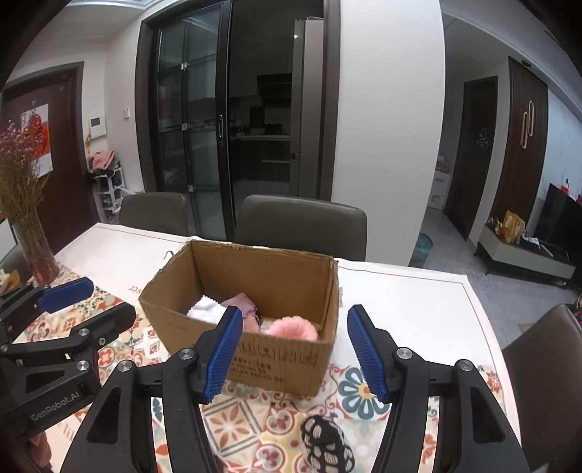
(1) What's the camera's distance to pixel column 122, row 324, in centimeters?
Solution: ~11 centimeters.
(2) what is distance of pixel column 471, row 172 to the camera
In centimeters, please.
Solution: ~208 centimeters.
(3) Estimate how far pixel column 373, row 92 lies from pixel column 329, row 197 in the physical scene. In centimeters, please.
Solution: ~69 centimeters.
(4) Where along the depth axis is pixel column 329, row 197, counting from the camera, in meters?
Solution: ~1.32 meters.
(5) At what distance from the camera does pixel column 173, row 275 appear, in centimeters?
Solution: ~30 centimeters.
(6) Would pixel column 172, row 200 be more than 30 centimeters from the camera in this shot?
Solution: Yes.
